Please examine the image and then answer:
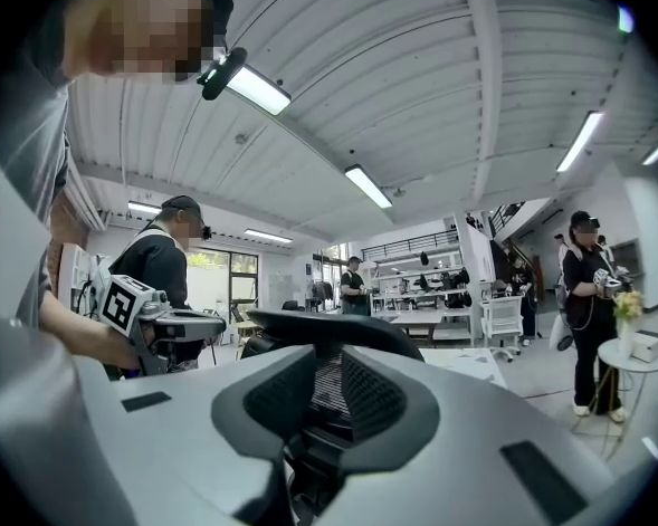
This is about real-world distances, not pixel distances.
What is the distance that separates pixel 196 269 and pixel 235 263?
117.6 cm

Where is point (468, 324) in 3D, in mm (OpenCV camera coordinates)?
(2957, 1297, 2817)

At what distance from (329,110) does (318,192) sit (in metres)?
1.53

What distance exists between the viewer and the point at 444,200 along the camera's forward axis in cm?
306.9

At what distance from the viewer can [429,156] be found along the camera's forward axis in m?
1.92

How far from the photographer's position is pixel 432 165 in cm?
209.8

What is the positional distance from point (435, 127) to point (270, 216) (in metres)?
3.26

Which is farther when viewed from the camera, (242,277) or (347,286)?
(242,277)

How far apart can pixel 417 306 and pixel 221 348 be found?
478.4 cm

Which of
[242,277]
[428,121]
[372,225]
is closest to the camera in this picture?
[428,121]

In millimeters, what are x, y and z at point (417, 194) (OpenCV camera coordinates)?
(1709, -1333, 2917)

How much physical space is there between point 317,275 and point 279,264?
53.76 inches

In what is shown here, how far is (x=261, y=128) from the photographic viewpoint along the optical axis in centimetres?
146.0

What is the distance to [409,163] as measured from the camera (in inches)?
82.84

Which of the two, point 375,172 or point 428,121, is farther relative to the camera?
point 375,172

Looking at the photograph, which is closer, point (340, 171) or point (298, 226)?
point (340, 171)

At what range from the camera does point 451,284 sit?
2.97 meters

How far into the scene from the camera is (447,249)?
3184 millimetres

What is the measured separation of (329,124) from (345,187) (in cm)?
123.4

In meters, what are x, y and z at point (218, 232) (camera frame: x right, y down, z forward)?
(-3.028, -0.834, 4.110)

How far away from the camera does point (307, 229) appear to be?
4.33 m

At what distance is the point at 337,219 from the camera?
3.96 m

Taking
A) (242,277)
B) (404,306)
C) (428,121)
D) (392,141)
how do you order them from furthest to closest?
(242,277) > (404,306) > (392,141) > (428,121)
